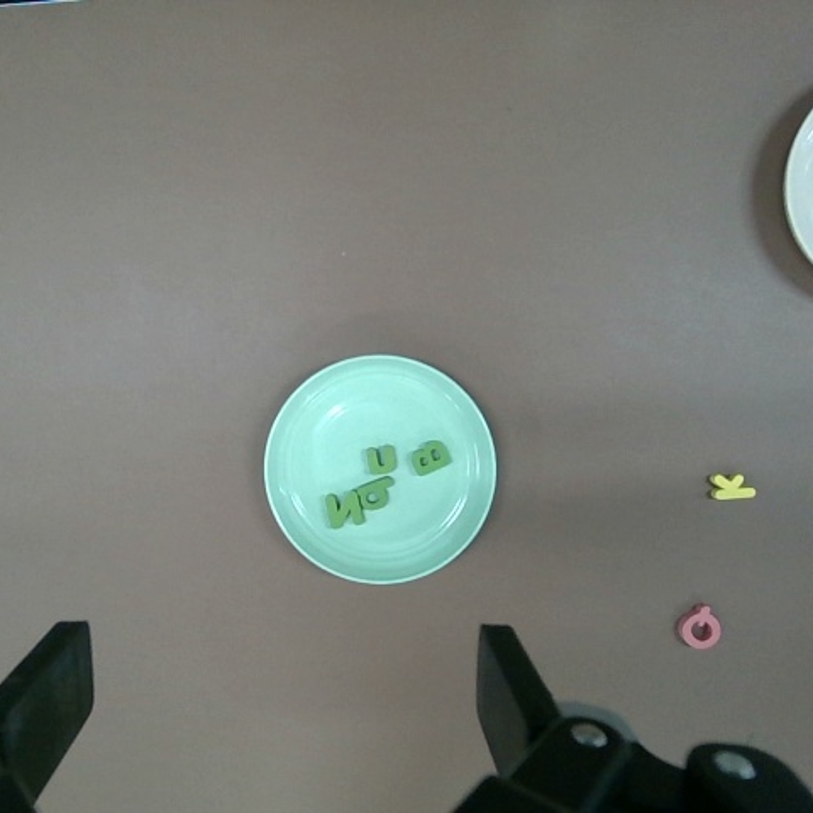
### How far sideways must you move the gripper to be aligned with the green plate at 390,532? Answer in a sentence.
I'd say 6.8 cm to the right.

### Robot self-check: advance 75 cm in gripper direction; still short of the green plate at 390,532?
No

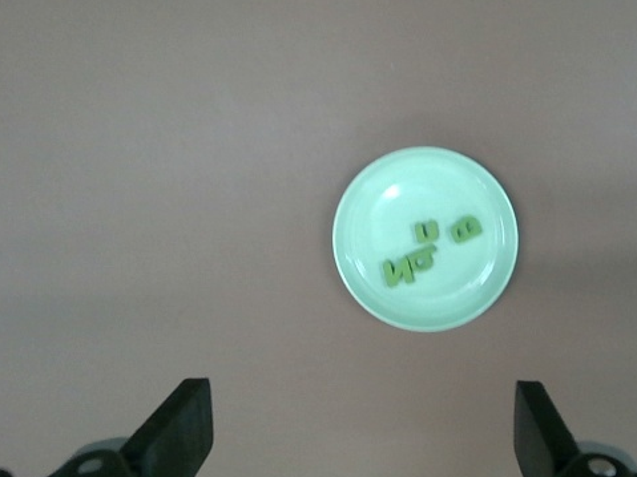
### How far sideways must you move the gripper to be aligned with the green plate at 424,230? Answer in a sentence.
I'd say 4.3 cm to the right.

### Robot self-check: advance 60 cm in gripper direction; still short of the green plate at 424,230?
No

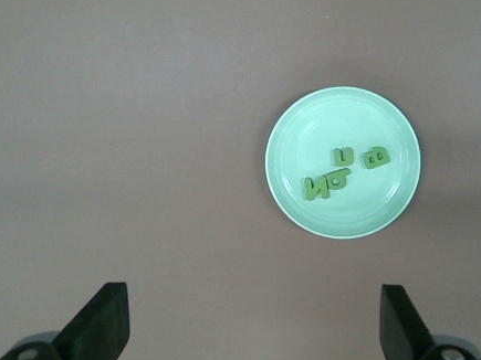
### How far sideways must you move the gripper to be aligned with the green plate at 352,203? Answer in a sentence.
I'd say 10.6 cm to the right.

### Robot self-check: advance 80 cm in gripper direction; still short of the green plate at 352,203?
No

